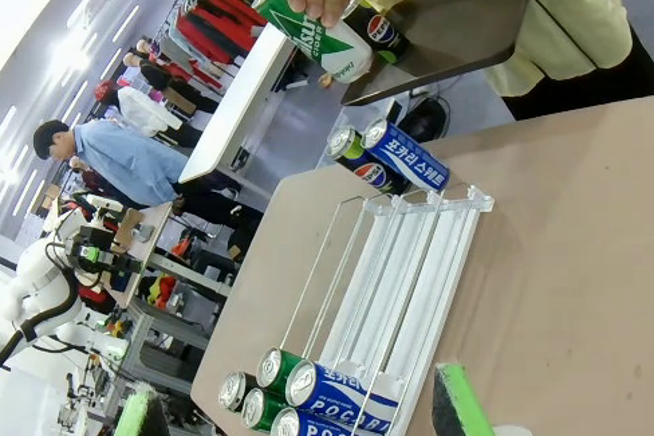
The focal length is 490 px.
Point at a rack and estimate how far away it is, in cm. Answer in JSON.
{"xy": [393, 283], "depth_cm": 68.0}
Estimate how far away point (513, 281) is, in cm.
52.2
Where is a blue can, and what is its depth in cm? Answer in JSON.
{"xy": [387, 142], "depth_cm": 64.1}
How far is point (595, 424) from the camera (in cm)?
37.4
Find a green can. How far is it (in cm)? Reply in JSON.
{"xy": [262, 405], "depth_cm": 55.6}
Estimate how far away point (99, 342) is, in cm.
234.0
